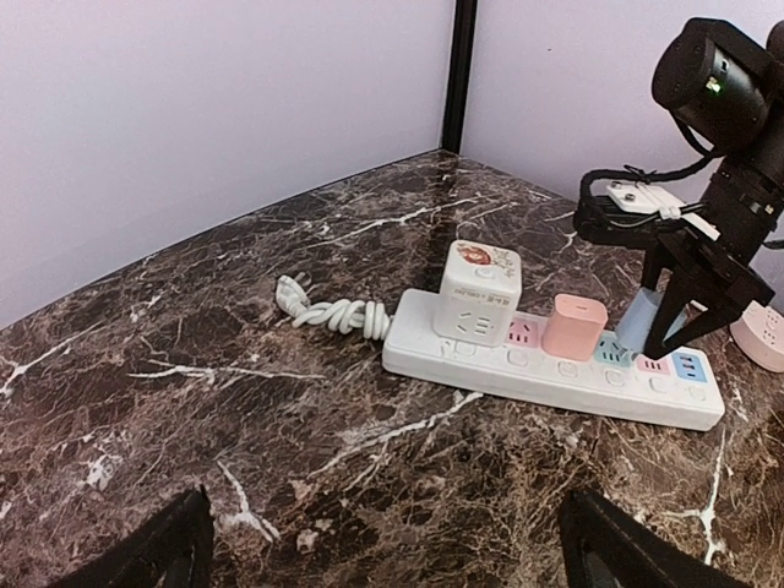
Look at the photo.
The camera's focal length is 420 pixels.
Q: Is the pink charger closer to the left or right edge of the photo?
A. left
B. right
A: B. right
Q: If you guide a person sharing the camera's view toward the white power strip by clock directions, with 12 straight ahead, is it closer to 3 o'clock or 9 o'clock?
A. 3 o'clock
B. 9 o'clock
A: A. 3 o'clock
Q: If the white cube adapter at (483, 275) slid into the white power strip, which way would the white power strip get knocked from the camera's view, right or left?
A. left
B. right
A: B. right
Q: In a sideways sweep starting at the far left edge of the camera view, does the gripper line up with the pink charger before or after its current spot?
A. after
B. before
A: A. after
